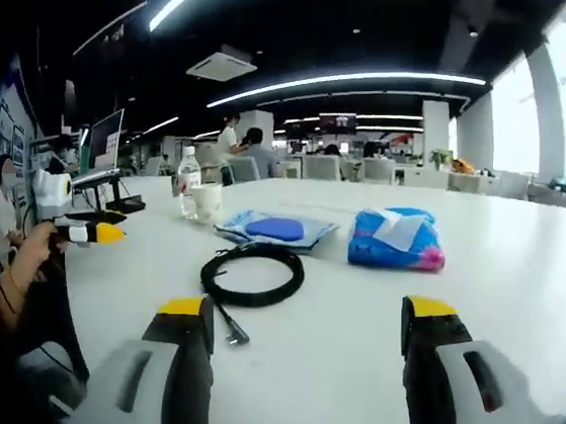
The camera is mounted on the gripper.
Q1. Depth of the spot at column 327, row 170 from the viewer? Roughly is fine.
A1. 2.65 m

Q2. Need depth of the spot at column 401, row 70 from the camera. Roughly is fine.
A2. 3.09 m

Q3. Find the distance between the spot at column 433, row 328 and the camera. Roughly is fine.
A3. 0.06 m

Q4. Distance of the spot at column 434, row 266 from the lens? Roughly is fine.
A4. 0.22 m

